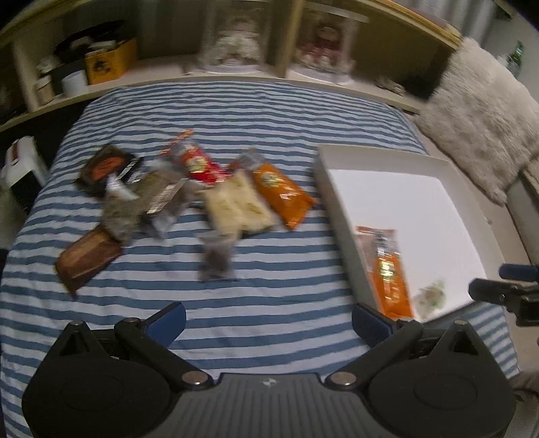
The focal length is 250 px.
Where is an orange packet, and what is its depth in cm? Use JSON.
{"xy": [281, 192], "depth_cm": 31.2}
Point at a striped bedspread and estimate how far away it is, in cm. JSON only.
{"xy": [270, 111], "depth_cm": 42.5}
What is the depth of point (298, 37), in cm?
48.3
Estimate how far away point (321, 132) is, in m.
0.429
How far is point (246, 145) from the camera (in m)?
0.374
